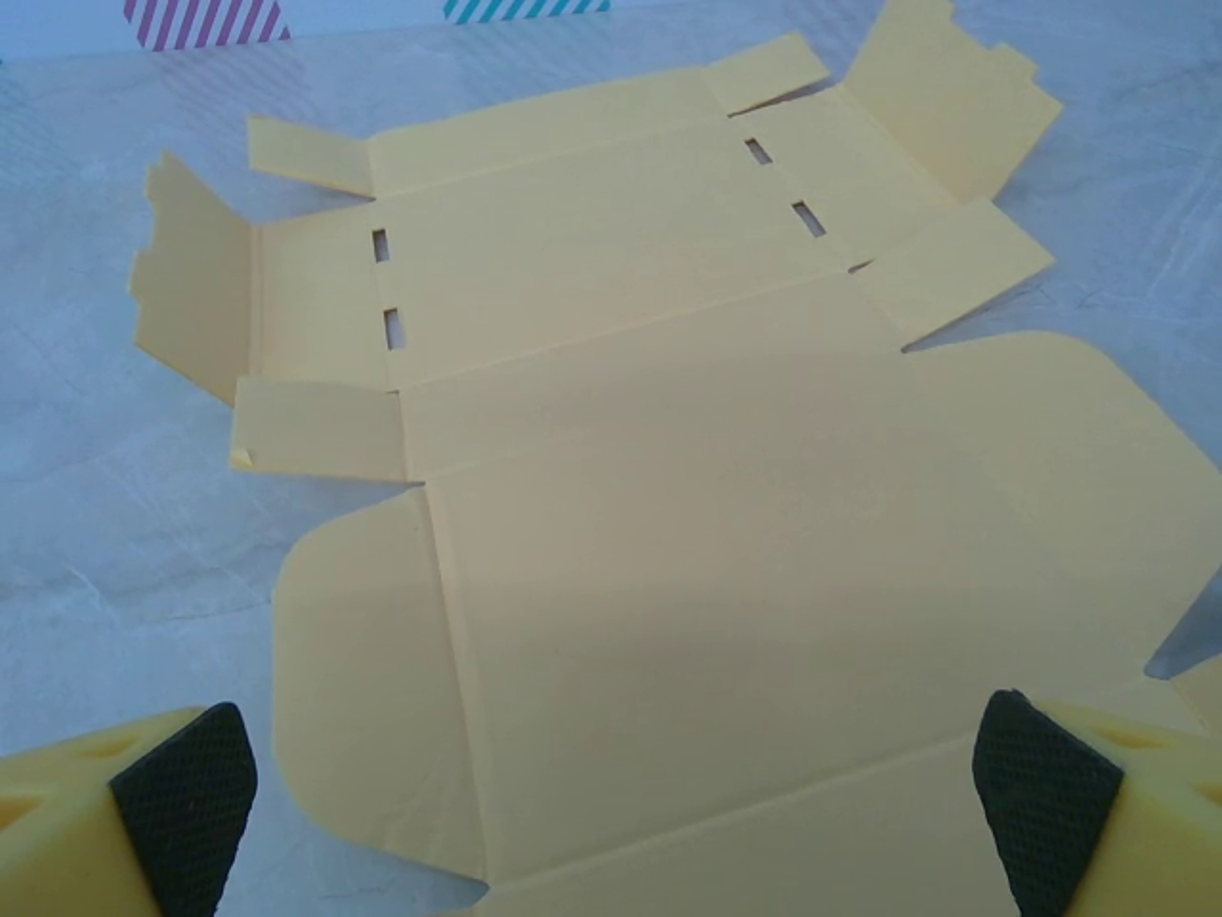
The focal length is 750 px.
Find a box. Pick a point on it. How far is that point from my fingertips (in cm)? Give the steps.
Where the fingertips would meet: at (614, 744), depth ≈ 9.3 cm
Box: at (726, 572), depth ≈ 17.9 cm
Forward = object depth − fingertip depth = 17.9 − 9.3 = 8.6 cm
Right of the fingertips ≈ 2.8 cm
Down from the fingertips ≈ -0.9 cm
Straight-line distance = √(forward² + right² + down²) = √(8.6² + 2.8² + (-0.9)²) = 9.1 cm
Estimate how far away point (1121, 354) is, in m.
0.21
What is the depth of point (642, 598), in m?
0.18
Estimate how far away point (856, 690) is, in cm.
15.8
